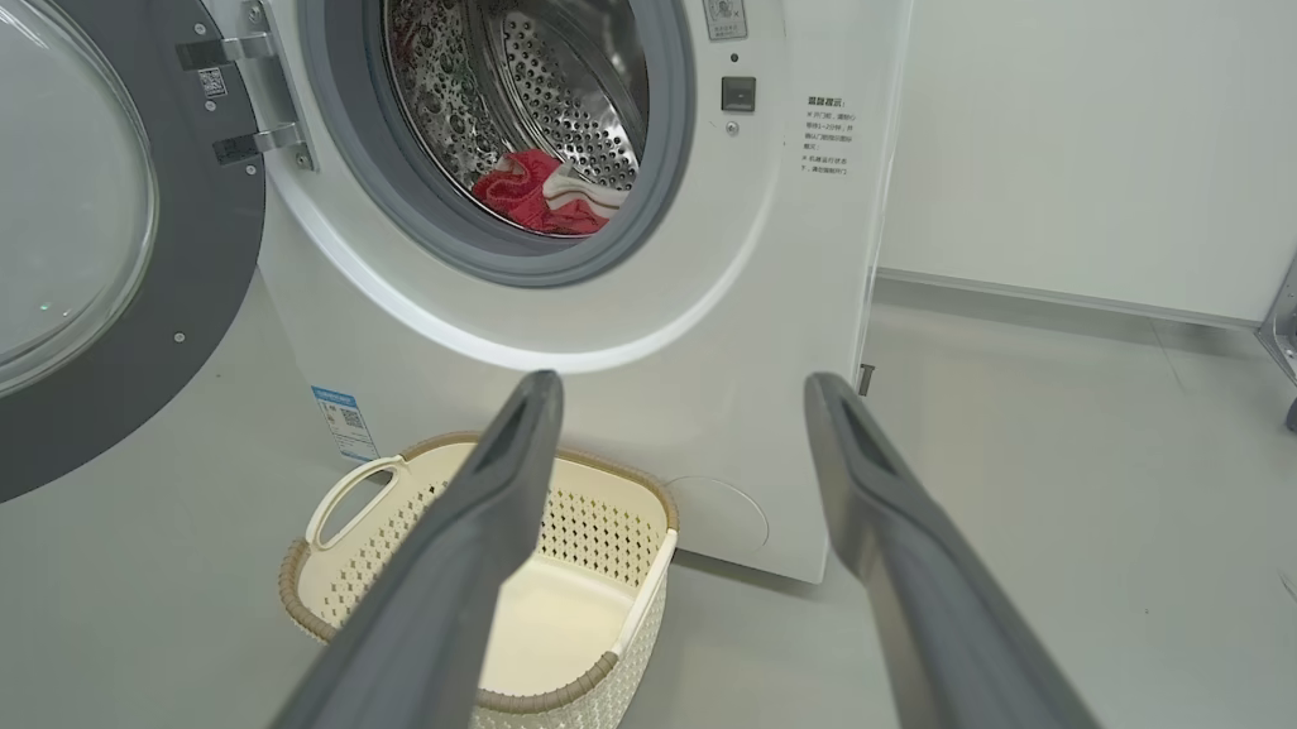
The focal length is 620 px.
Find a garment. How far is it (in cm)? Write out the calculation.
Pixel: (573, 211)
Opposite edges: (530, 228), (562, 165)
Apparent span = √((562 - 530)² + (228 - 165)²) = 71 px
True span ≈ 6.2 cm
Distance from the camera = focal length × true span / apparent span = 620 × 6.2 / 71 = 54.1 cm
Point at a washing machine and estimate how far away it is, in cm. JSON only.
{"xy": [201, 76], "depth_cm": 43.7}
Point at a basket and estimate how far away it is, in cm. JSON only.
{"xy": [584, 594], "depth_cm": 59.1}
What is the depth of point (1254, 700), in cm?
48.2
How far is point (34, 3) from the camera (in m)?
0.348
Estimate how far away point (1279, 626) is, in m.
0.535
